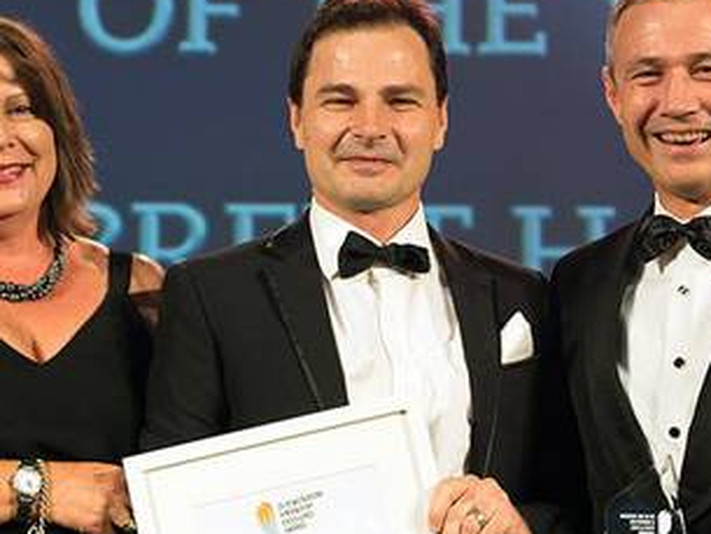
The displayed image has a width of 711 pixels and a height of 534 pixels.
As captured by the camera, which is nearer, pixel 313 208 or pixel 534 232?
pixel 313 208

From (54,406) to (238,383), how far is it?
0.33m

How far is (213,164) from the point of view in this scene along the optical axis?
524 centimetres

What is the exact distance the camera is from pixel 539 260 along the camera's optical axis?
5.20m

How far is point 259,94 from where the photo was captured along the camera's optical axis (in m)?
5.26

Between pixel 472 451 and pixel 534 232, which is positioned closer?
pixel 472 451

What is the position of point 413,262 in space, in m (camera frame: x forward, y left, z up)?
(2.66, -0.08, 0.01)

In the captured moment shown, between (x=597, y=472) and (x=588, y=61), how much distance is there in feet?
9.07

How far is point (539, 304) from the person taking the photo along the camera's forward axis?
277 centimetres

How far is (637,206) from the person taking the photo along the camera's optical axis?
520cm

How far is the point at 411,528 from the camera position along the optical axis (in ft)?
8.12

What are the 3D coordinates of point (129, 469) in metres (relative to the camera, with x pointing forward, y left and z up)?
(2.45, 0.27, -0.25)

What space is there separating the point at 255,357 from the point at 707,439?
1.92ft

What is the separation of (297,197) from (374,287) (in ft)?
8.35

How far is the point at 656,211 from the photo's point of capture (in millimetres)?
2775

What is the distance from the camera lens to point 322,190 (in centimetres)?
271

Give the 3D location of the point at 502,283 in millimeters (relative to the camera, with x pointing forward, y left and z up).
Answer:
(2751, -199, -22)

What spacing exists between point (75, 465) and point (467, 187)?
8.66 feet

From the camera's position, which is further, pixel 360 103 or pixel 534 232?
pixel 534 232

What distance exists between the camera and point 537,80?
17.3ft

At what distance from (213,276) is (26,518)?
41 centimetres
